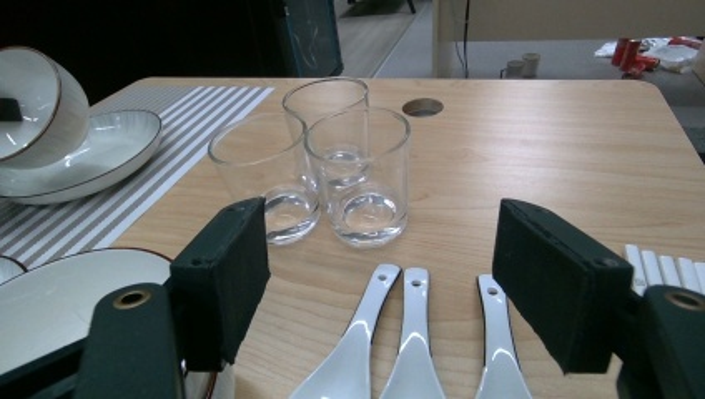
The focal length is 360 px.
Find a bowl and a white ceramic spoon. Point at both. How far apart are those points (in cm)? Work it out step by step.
Bowl: at (42, 95), depth ≈ 37.9 cm
White ceramic spoon: at (501, 376), depth ≈ 18.5 cm
Gap in the image plane ≈ 45.1 cm
Depth gap = 37.9 − 18.5 = 19.4 cm
Straight-line distance = √(gap in the image plane² + depth gap²) = √(45.1² + 19.4²) = 49.1 cm
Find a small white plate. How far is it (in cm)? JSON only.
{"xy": [123, 138], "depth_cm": 47.8}
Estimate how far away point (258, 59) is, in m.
1.451
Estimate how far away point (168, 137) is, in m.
0.474
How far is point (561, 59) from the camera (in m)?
2.041
